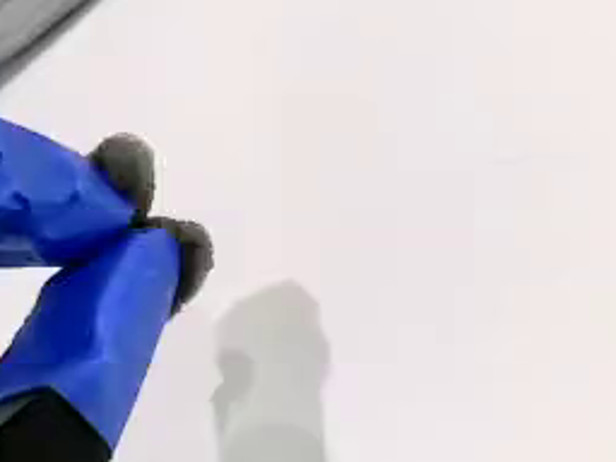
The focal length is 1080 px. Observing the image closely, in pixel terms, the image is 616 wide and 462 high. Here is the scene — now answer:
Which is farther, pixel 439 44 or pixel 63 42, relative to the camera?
pixel 63 42

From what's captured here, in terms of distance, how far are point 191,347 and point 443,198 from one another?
0.165 feet

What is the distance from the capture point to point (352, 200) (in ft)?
0.522

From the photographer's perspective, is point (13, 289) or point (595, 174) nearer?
point (595, 174)

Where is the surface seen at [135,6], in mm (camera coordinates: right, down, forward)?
(-32, -42, 201)

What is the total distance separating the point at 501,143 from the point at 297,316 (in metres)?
0.040

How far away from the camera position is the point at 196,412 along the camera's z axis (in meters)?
0.171

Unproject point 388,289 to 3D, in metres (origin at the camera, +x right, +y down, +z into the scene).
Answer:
(0.011, 0.008, 0.152)

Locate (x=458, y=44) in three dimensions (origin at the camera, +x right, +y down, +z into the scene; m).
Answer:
(0.021, -0.026, 0.153)

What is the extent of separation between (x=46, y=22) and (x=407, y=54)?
0.093 m

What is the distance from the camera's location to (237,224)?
0.568ft

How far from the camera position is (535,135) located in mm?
142

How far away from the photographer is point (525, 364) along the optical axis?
0.138m

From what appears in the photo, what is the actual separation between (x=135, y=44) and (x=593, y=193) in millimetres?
96

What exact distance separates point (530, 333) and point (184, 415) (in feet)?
0.199

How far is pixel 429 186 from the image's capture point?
0.151 metres

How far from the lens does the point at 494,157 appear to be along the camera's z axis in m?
0.146

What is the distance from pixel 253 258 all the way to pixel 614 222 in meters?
0.058

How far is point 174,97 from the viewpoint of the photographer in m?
0.189

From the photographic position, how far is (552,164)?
140 mm
